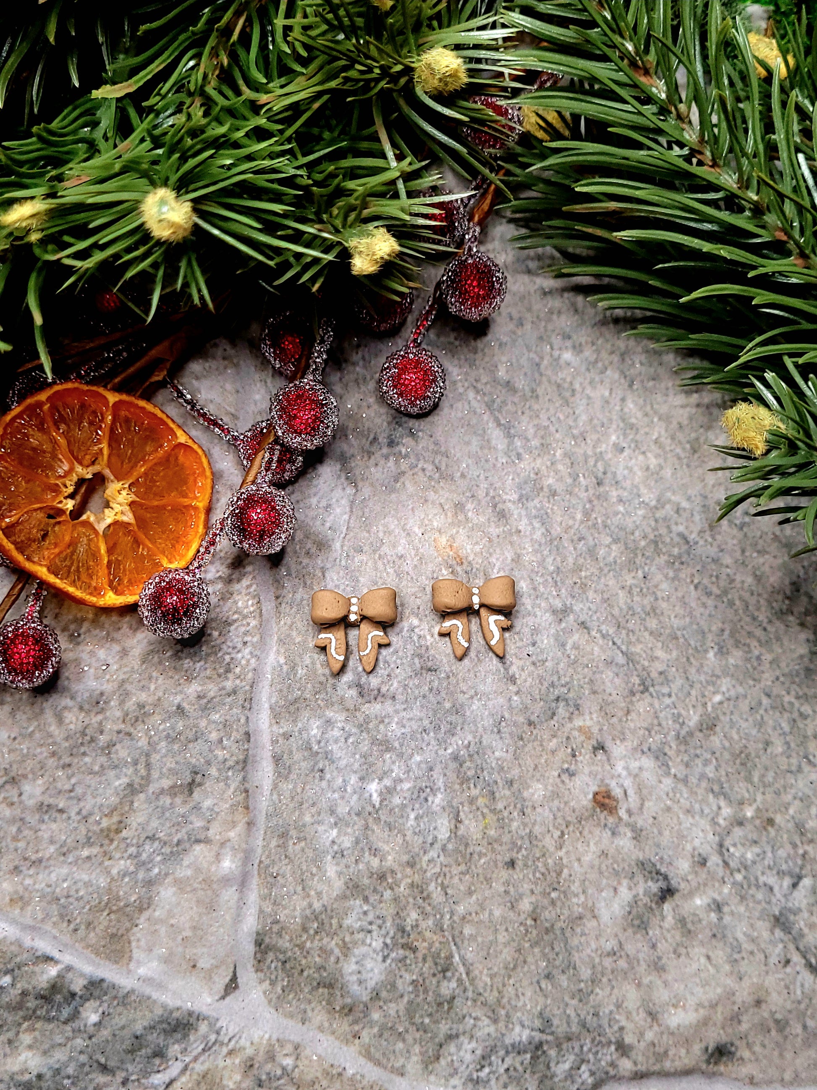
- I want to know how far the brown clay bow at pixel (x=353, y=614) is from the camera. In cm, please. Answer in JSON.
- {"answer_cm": 29.7}
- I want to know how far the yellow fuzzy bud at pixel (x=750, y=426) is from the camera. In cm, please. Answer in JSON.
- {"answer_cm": 25.5}
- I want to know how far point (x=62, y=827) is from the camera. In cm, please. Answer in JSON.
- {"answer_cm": 29.2}
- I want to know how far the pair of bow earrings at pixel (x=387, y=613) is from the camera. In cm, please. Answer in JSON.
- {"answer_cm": 29.4}
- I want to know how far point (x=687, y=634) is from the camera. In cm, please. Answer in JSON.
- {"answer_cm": 29.6}
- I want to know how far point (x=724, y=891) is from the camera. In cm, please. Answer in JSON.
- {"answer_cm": 28.6}
